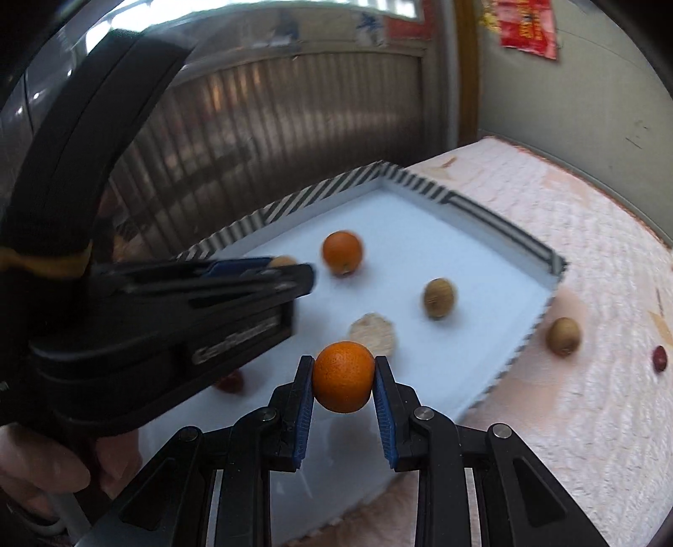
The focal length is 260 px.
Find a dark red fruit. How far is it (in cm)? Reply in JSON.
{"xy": [232, 384], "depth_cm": 14.2}
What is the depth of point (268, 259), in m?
0.159
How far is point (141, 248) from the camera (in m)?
0.274
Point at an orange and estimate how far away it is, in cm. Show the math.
Location: (344, 367)
Edges: (312, 371), (372, 382)
Size in the image = sqrt((372 - 312)^2 + (382 - 371)^2) = 61 px
Actual size ≈ 2.6 cm
Depth = focal length * actual size / size in the image = 260 * 2.6 / 61 = 11.1 cm
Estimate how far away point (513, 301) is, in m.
0.164
